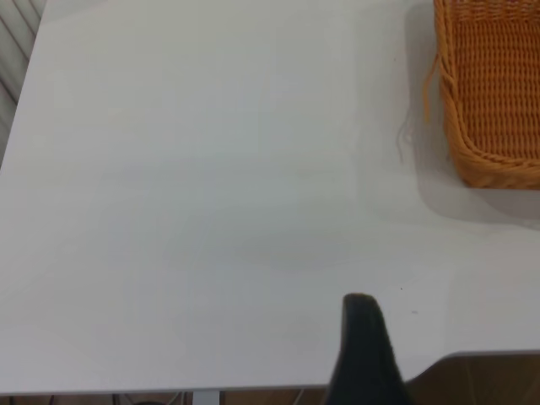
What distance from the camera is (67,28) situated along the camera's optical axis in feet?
2.155

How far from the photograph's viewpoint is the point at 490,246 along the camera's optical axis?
0.504 metres

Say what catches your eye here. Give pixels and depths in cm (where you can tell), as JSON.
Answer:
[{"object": "brown basket", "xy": [497, 93], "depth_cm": 56.5}, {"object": "brown floor", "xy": [489, 380]}]

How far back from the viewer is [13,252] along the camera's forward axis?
51.8 centimetres

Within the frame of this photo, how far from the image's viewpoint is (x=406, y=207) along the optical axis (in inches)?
20.68

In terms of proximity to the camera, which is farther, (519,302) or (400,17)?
(400,17)

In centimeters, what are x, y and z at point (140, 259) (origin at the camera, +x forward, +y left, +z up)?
(50.9, 13.3, -5.0)

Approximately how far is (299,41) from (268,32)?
4.1 centimetres

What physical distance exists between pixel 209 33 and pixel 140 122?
0.151 m

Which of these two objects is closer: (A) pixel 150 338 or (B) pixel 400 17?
(A) pixel 150 338

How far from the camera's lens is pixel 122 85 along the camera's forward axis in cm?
61.0

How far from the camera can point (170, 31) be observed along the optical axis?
0.648 meters

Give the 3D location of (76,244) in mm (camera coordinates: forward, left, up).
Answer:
(519, 199, -36)

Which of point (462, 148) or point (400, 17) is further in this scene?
point (400, 17)

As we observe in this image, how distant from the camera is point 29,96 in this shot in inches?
23.98

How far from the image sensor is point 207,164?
557 millimetres

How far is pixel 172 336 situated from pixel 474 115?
1.257 ft

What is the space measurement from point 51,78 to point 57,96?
0.102 feet
